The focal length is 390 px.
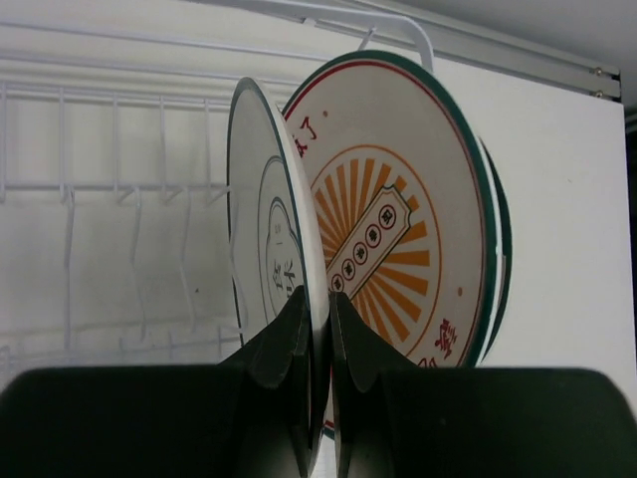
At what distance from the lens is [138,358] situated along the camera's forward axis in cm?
27.3

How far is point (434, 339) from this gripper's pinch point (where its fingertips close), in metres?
0.053

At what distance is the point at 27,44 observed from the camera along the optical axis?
268 mm

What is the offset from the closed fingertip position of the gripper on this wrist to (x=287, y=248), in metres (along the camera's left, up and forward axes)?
(0.014, 0.019, 0.024)

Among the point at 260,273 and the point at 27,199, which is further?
the point at 27,199

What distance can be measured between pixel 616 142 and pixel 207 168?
463 mm

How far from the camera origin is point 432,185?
0.525 ft

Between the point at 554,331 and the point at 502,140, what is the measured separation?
0.202 metres

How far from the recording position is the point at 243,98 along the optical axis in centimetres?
18.8

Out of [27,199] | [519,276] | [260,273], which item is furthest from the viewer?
[519,276]

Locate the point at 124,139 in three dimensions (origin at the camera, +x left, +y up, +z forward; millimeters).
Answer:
(146, 76, 283)

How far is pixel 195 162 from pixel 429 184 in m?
0.200

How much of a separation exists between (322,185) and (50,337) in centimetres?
20.7

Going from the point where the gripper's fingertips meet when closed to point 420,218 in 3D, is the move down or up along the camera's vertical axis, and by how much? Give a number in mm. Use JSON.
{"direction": "up", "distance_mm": 32}

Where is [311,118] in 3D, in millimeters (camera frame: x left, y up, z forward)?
(9, 72, 226)

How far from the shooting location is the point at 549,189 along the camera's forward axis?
413 millimetres

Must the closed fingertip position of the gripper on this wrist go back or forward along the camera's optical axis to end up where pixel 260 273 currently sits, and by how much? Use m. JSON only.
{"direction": "forward", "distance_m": 0.060}

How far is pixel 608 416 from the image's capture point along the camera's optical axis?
0.031 meters

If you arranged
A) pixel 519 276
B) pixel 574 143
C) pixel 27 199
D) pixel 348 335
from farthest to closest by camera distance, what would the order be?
1. pixel 574 143
2. pixel 519 276
3. pixel 27 199
4. pixel 348 335

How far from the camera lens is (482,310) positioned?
0.458ft

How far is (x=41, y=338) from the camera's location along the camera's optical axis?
10.04 inches

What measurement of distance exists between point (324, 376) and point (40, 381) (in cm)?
8.3

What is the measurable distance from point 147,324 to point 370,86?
218mm

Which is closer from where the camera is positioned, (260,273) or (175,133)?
(260,273)

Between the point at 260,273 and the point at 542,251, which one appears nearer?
the point at 260,273

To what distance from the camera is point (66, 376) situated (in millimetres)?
33

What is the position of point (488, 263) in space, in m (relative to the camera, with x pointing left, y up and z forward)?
(-0.057, -0.007, 0.136)
